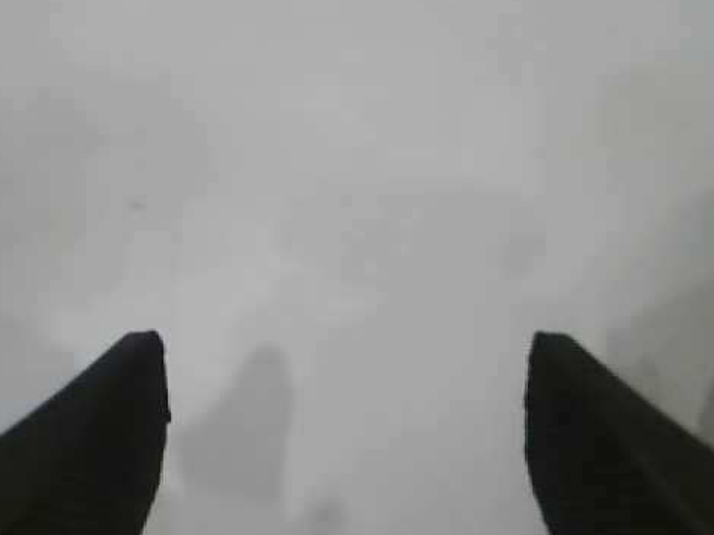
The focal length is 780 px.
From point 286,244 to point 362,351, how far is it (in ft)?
0.15

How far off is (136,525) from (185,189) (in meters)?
0.16

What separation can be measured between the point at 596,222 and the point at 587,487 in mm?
233

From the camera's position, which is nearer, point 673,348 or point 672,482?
point 672,482

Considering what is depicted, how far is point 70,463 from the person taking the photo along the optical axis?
3.36 inches

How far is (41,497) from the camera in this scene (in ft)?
0.26

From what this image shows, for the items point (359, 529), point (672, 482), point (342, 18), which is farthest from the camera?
point (342, 18)

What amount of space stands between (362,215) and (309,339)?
0.164 ft

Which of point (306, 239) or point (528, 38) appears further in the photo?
point (528, 38)

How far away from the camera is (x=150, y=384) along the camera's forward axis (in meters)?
0.11

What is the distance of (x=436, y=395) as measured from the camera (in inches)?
10.78

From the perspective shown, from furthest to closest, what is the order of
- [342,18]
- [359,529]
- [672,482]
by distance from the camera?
[342,18] → [359,529] → [672,482]

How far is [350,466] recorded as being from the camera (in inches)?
10.10

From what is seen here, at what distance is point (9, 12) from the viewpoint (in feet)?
0.83

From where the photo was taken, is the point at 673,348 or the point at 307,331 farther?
the point at 673,348

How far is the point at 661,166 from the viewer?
34.1 centimetres

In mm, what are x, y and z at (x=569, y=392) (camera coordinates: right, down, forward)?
(28, 16, 105)

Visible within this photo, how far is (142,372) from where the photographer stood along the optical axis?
0.11 m

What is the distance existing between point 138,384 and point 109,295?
14.4 cm

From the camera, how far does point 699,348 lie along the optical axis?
12.63 inches

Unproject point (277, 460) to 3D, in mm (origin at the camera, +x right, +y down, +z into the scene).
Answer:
(-25, 60, 249)

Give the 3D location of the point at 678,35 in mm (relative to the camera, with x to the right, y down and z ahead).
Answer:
(153, -110, 368)

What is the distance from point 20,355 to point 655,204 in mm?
253
